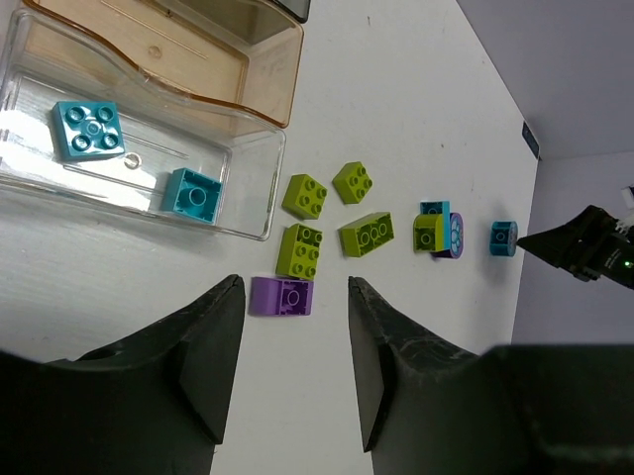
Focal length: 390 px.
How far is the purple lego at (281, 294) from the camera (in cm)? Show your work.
Actual size ≈ 3.4 cm
Edges: (280, 316), (282, 277)
Size in the image = √((282 - 280)² + (316 - 277)²) = 39 px
Depth = focal length × actual size / size in the image = 390 × 3.4 / 39 = 34.0 cm
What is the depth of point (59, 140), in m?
0.233
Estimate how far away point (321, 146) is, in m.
0.393
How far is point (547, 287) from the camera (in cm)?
80.6
